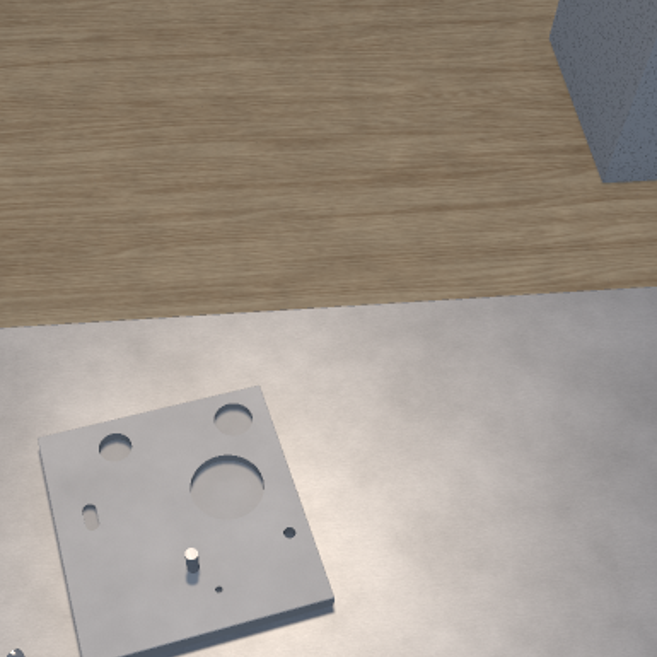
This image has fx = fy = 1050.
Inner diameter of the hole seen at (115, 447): 0.020 meters
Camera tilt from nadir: 38°
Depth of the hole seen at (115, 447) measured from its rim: 0.007 meters
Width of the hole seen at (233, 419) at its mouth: 0.024 meters
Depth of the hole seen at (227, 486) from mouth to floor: 0.007 meters
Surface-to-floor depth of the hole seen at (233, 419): 0.006 meters
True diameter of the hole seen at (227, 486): 0.044 meters
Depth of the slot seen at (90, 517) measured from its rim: 0.004 meters
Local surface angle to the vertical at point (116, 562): 90°
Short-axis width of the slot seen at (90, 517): 0.008 meters
